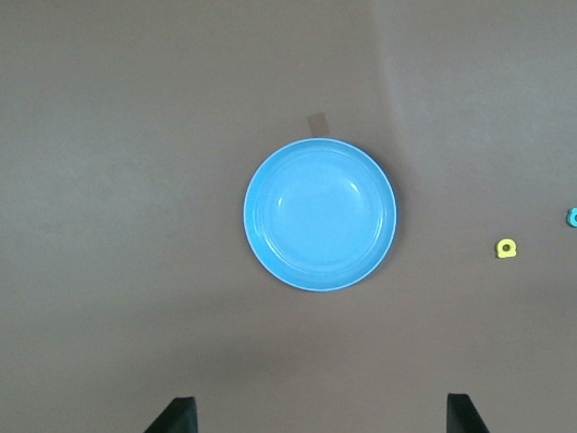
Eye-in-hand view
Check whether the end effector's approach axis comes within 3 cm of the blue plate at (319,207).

Nope.

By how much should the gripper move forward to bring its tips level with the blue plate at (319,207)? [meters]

0.405 m.

